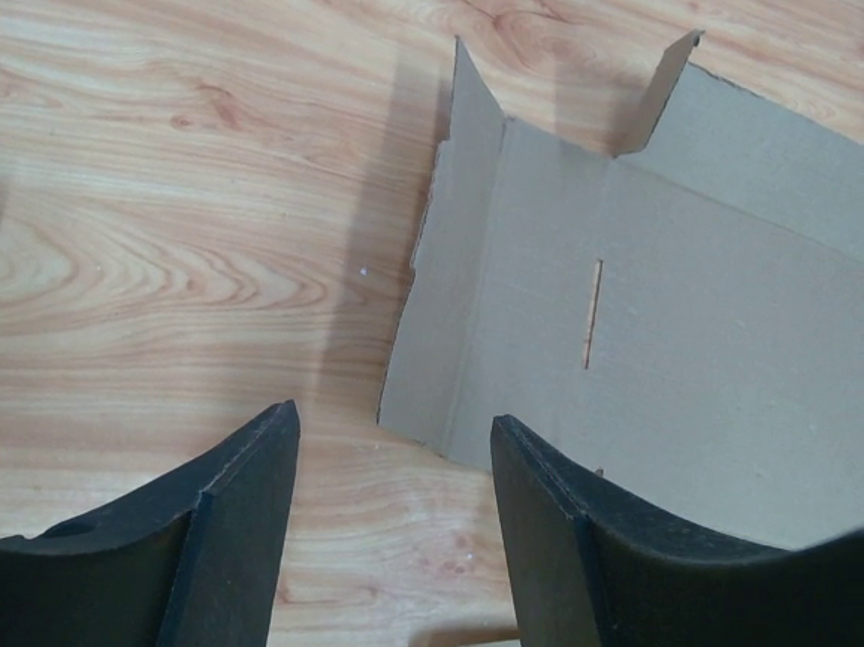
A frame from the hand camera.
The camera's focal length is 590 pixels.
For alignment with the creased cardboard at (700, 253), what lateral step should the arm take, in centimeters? Roughly 16.8 centimeters to the right.
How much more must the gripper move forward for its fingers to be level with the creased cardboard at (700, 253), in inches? 6.7 inches forward.
